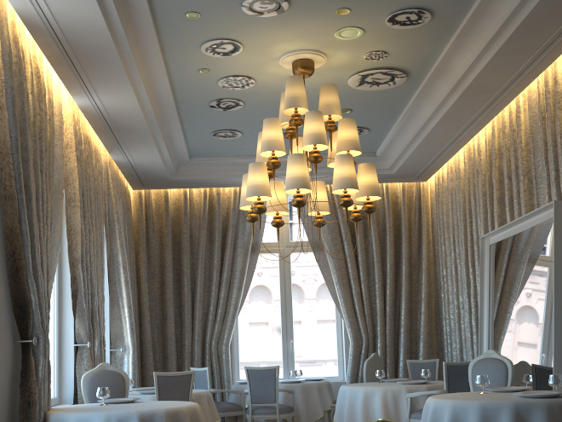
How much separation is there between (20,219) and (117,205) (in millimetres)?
4580

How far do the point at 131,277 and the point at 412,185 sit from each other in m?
5.03

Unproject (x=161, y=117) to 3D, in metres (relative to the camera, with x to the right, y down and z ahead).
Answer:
(-1.50, -1.17, 9.48)

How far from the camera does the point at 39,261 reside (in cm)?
654

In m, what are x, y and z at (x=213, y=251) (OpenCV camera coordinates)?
(-1.13, 0.67, 12.52)

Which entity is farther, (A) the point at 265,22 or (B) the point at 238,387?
(B) the point at 238,387

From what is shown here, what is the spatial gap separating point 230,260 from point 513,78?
5853mm

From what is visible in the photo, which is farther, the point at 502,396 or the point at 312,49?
the point at 312,49

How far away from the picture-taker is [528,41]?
7.20 metres

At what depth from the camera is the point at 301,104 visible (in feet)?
24.9

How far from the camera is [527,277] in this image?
318 inches

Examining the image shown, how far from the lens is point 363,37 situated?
758cm

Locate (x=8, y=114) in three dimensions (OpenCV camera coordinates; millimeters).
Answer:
(-2246, -792, 6232)

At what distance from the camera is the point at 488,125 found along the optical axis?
10140mm

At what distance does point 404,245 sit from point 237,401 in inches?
155

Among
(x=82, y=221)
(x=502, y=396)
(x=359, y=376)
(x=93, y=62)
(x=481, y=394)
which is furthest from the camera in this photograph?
(x=359, y=376)

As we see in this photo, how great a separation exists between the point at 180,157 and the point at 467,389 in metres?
5.49

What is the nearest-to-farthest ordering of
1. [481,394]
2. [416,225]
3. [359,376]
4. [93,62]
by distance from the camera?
[481,394]
[93,62]
[359,376]
[416,225]

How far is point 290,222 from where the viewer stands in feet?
64.5

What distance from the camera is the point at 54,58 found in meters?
7.09

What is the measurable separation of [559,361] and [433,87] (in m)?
3.51

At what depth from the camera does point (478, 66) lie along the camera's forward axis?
789 centimetres
